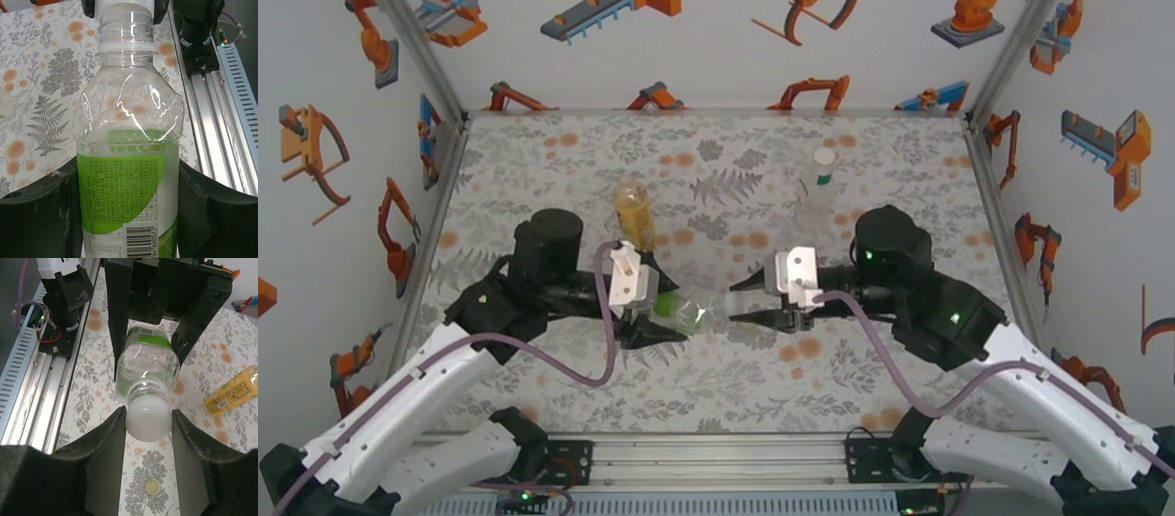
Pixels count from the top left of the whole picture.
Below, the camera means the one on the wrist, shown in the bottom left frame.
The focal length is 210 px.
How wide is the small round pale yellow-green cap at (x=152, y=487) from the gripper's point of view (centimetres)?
3.2
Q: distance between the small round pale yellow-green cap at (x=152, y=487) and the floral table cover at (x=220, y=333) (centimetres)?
52.5
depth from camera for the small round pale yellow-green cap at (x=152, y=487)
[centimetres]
42.8
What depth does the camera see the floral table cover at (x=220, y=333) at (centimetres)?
70.6
